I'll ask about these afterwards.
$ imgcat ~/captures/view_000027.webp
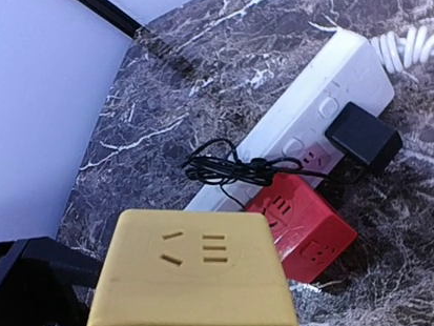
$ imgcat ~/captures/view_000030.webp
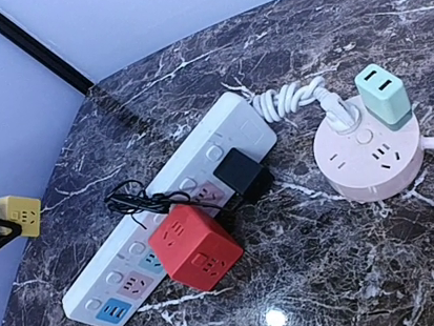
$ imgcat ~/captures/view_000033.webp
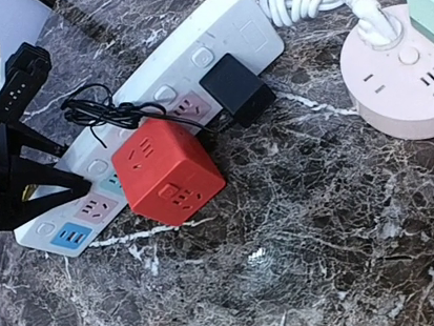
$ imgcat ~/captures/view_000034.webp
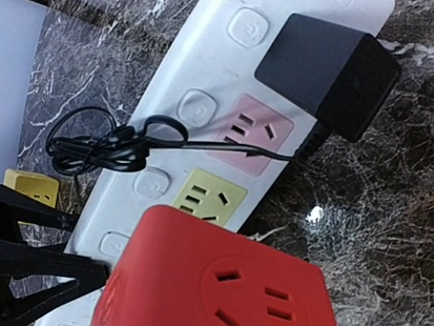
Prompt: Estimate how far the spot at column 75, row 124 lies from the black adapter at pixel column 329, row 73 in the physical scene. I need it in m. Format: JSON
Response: {"answer_m": 0.371}

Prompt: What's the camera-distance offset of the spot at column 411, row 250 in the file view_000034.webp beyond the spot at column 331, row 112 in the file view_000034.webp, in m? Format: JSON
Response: {"answer_m": 0.041}

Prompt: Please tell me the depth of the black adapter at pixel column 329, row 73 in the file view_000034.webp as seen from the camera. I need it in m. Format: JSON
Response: {"answer_m": 0.110}

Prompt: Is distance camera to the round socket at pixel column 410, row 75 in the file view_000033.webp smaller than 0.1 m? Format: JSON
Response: {"answer": false}

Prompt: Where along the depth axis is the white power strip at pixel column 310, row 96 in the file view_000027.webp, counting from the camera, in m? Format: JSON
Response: {"answer_m": 0.253}

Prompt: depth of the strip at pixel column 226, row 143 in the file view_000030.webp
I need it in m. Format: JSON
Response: {"answer_m": 0.359}

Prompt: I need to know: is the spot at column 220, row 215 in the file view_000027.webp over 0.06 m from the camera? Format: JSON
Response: {"answer": true}

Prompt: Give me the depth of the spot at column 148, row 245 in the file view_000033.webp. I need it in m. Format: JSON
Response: {"answer_m": 0.312}

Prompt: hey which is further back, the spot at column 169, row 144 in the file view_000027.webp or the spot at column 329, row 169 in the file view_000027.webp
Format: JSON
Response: {"answer": "spot at column 169, row 144 in the file view_000027.webp"}

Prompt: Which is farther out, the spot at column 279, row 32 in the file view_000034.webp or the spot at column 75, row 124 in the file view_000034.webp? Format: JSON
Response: {"answer": "spot at column 75, row 124 in the file view_000034.webp"}

